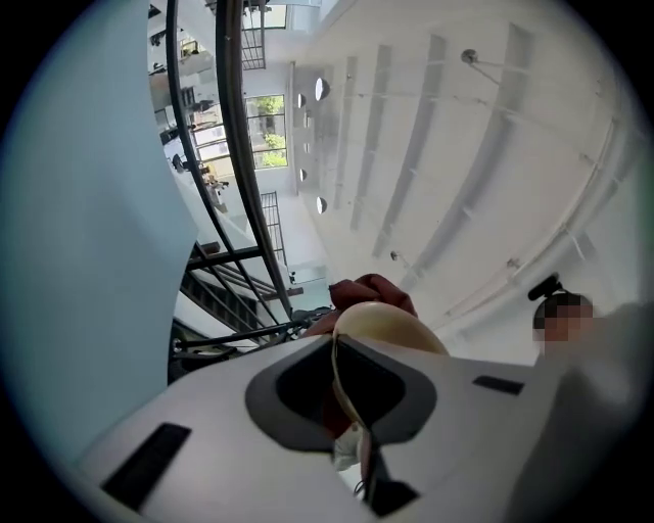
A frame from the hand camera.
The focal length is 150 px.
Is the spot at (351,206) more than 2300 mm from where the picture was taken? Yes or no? Yes
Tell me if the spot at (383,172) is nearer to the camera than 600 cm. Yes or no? Yes
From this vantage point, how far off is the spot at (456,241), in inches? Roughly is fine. ~87 in
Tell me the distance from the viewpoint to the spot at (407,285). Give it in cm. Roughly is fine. ~361 cm
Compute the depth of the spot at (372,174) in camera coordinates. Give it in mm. ~4056 mm
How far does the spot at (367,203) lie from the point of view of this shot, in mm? ~4658 mm
